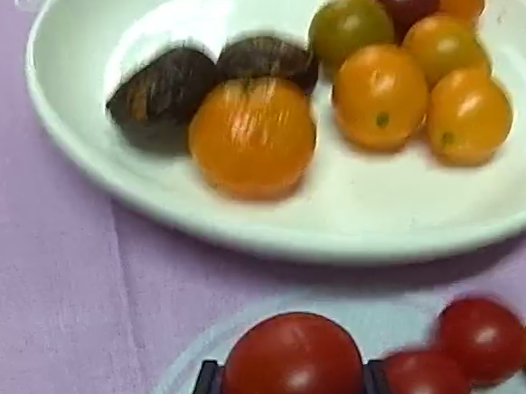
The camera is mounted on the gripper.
[request] If the red tomato @ (x=291, y=376) tows the cherry tomato @ (x=427, y=384) behind it, which way is the pair heading in the image, left or right?
[reply] left
[request] Which side of the cherry tomato @ (x=427, y=384), right or left in the image, would need padding to protect it from a sideways knock against the large orange @ (x=251, y=135)?
[reply] left
[request] Ranking the objects by how close they appear to the image's bottom edge, closest first, does the red tomato @ (x=291, y=376) rank above the large orange @ (x=251, y=135)?
[reply] yes
